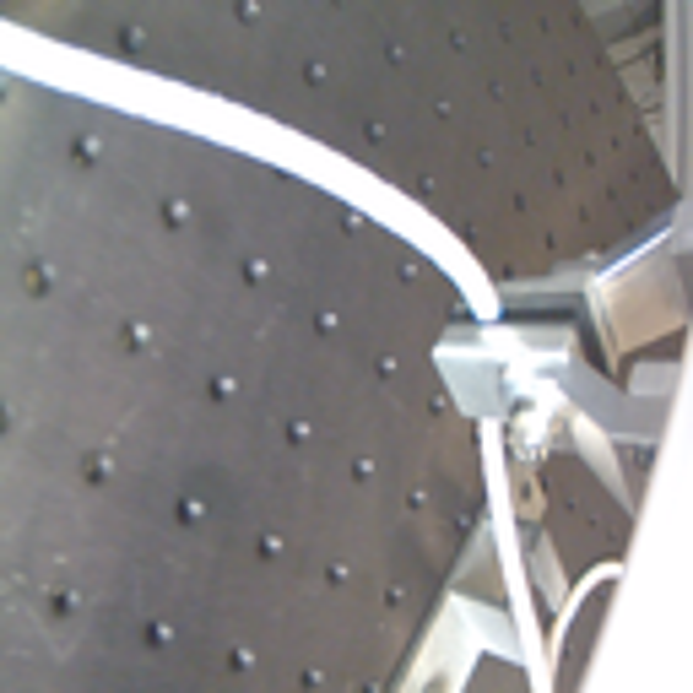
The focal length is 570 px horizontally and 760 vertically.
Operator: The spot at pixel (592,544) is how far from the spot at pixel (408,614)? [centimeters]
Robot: 13 cm.
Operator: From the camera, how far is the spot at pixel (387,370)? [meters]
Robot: 0.18 m.
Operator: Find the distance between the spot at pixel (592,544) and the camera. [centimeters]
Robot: 26 cm.
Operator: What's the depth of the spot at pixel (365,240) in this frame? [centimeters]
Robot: 17 cm.
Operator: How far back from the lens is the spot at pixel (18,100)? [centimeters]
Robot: 11 cm.
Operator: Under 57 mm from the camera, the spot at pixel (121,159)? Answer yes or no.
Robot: No.
